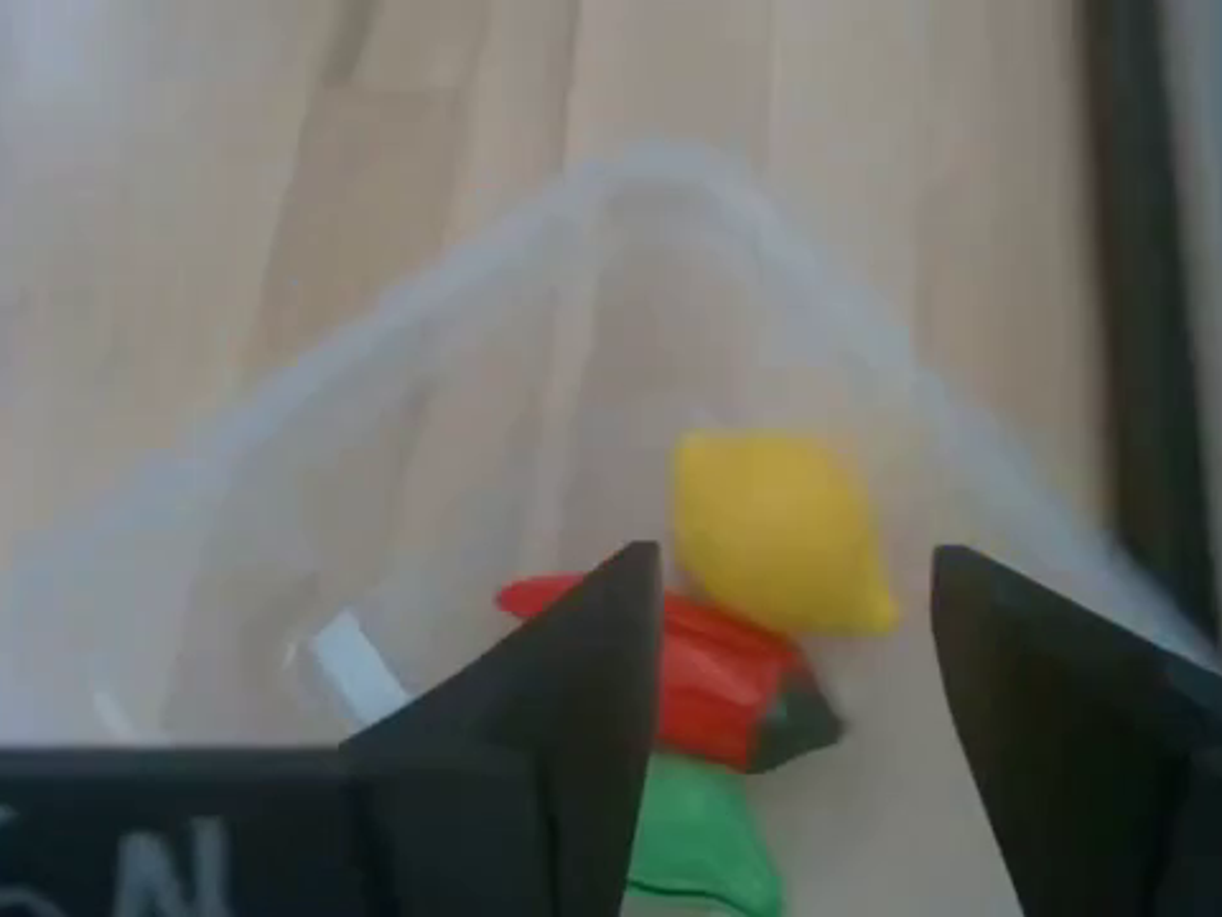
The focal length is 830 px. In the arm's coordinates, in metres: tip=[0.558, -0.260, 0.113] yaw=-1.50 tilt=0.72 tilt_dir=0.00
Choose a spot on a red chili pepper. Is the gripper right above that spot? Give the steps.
Red chili pepper: at (747, 714)
Going straight down, the gripper lands at: (727, 664)
Gap right in the picture: about 0.004 m
Gap up in the picture: about -0.011 m
Picture right, in the arm's axes = (cos(yaw), sin(yaw)) = (cos(-1.50), sin(-1.50)) = (0.071, -0.997)
Picture up, in the arm's axes = (-sin(yaw), cos(yaw)) = (0.997, 0.071)
Move = gap right * picture right + gap up * picture up = 0.004 * (0.071, -0.997) + (-0.011) * (0.997, 0.071) = (-0.011, -0.005) m
New position = tip + move = (0.558, -0.260) + (-0.011, -0.005) = (0.547, -0.265) m
Length of the move = sqrt((-0.011)^2 + (-0.005)^2) = 0.012 m
Lined up (within 0.02 m)? 0.012 < 0.02, so yes
